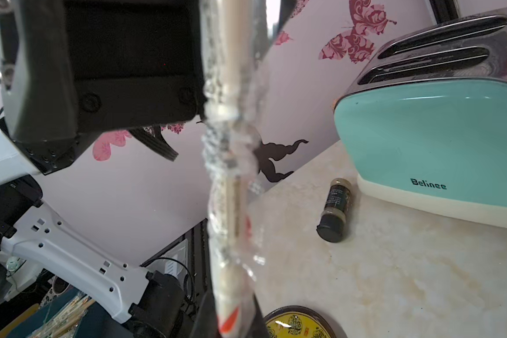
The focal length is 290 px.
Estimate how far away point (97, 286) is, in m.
0.403
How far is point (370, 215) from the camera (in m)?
0.487
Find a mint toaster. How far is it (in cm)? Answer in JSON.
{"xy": [457, 142], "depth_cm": 32.5}
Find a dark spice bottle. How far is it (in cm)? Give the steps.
Position in the image: (334, 207)
Endpoints: (328, 241), (340, 178)
Size in the image = sqrt((340 - 328)**2 + (241 - 178)**2) = 64 px
True size ~ 11.2 cm
Depth = focal length * true size / size in the image = 290 * 11.2 / 64 = 50.8 cm
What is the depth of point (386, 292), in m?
0.386
